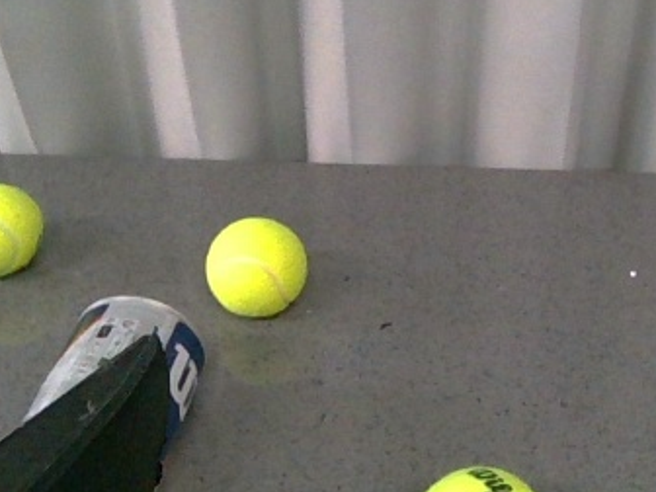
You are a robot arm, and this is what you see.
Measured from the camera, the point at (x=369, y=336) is 52.4 cm away.
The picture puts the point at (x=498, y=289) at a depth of 55.9 cm.
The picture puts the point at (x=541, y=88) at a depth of 66.1 cm.
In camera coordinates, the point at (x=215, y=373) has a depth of 50.4 cm.
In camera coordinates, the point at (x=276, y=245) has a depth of 52.3 cm.
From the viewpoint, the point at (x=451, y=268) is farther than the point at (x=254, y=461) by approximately 13.6 cm.
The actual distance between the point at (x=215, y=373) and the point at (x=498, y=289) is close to 20.6 cm.
